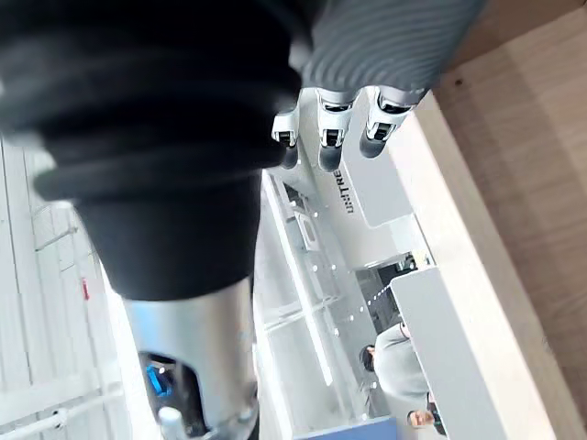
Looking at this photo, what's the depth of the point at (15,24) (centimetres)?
roughly 3.8 centimetres
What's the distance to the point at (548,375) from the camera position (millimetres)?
roughly 193 millimetres
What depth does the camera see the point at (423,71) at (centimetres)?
roughly 9.7 centimetres
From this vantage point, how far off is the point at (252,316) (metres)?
roughly 0.076 metres
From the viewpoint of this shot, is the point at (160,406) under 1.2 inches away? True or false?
false
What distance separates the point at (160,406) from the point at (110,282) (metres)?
roughly 0.034 metres
